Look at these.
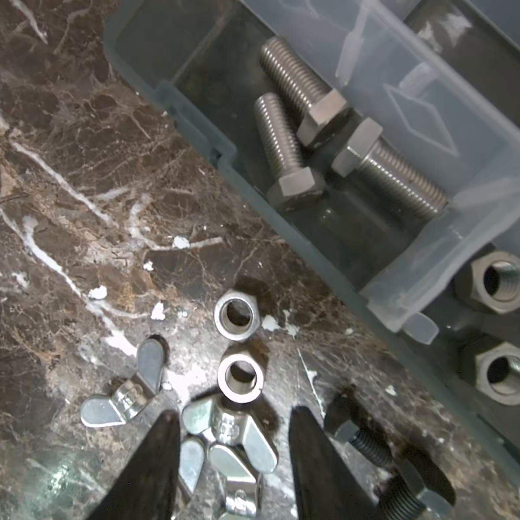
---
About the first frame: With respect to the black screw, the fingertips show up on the left side of the frame.
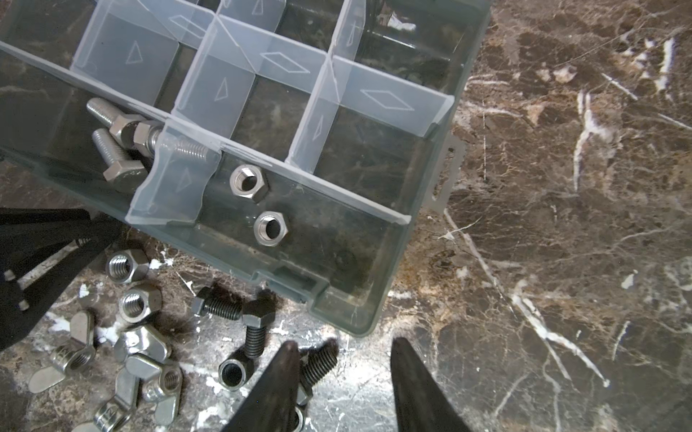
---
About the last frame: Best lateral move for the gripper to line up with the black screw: left.
